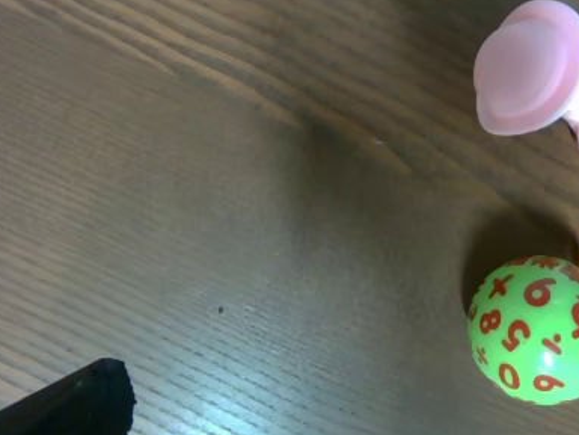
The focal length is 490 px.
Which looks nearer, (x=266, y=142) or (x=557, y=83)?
(x=557, y=83)

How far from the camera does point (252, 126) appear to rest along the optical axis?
264mm

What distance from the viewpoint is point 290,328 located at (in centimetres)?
25.5

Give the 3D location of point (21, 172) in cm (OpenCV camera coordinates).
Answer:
(-13.6, -2.3, 26.9)

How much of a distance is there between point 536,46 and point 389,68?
0.078 m

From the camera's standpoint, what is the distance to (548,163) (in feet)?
0.828

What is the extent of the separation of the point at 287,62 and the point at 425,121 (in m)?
0.081

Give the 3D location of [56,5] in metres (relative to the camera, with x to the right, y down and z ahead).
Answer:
(-0.122, -0.113, 0.275)

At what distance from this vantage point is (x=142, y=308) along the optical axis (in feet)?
0.853

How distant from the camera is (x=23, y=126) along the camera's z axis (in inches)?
10.67

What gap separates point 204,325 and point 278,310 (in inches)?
1.50

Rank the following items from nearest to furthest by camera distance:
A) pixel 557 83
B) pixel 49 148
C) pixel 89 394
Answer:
pixel 89 394 → pixel 557 83 → pixel 49 148

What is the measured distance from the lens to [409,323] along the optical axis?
0.251m

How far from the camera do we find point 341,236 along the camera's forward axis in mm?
257

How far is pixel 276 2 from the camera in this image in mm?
268

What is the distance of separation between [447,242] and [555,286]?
6.8 cm

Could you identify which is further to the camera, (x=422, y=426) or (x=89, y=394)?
(x=422, y=426)

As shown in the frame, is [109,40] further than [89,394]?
Yes

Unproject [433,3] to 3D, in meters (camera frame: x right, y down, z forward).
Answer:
(0.080, -0.119, 0.263)

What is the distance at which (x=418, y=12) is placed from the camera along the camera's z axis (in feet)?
0.864

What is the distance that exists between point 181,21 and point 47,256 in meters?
0.140

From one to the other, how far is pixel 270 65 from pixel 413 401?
0.192 m

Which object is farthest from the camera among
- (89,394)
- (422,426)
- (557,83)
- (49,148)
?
(49,148)
